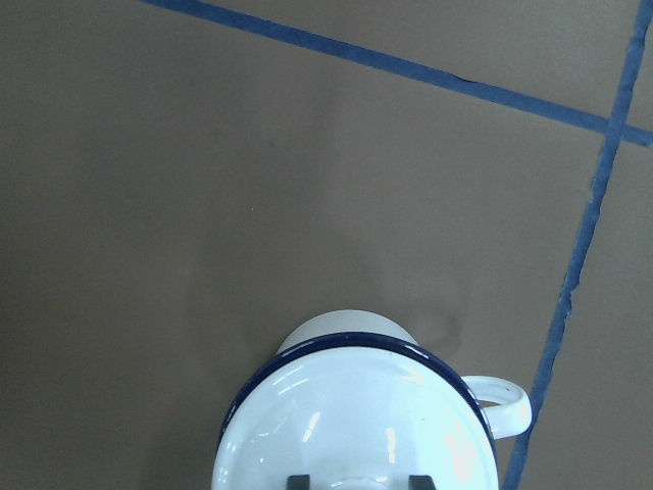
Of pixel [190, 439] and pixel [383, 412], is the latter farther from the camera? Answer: no
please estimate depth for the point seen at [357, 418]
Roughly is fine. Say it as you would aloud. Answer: one hundred sixty-three millimetres
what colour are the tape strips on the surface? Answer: the tape strips are blue.
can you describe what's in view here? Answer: a white mug-like thing with a dark blue rim and a handle on its right sits at the bottom of the view, partly cut off. it's on a plain brownish-grey surface with two strips of blue tape crossing near the upper right. a couple of dark tips poke in at the bottom edge.
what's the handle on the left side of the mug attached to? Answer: the handle is actually on the right side of the mug, and it's attached to the mug's body.
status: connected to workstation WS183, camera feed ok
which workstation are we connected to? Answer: we're connected to workstation WS183.
